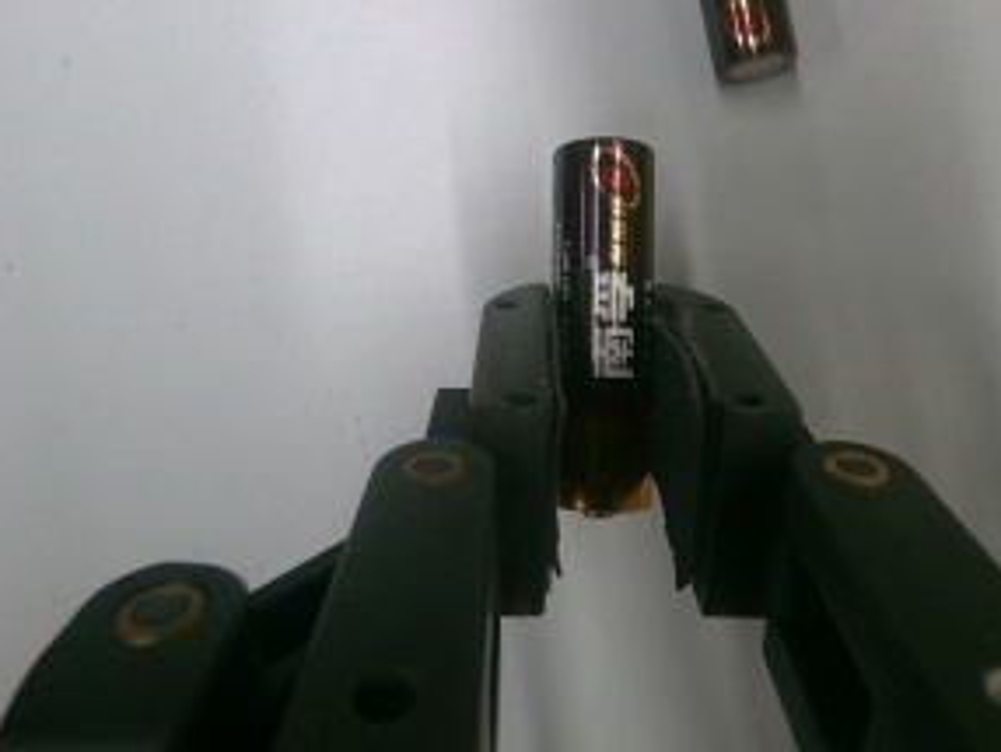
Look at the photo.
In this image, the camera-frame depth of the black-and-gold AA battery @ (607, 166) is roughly 96 mm.
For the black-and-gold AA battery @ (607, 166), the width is 12 mm.
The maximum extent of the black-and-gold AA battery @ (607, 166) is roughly 47 mm.
